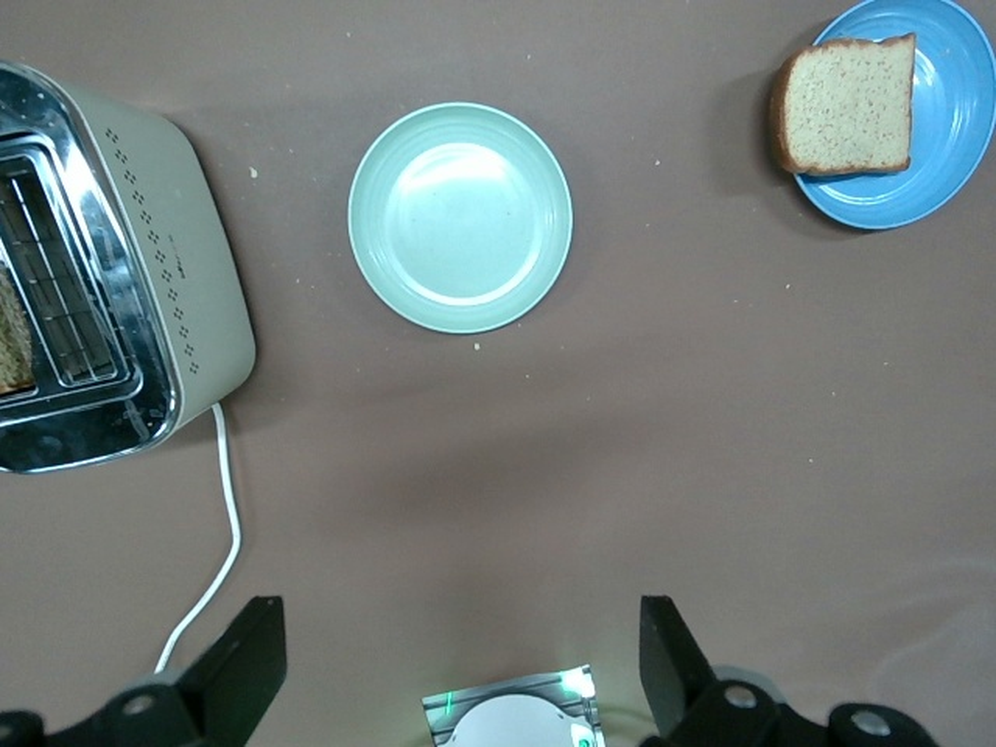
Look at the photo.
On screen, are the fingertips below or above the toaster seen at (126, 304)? below
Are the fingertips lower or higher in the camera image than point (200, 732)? higher
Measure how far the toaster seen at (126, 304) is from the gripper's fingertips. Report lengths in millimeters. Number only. 334
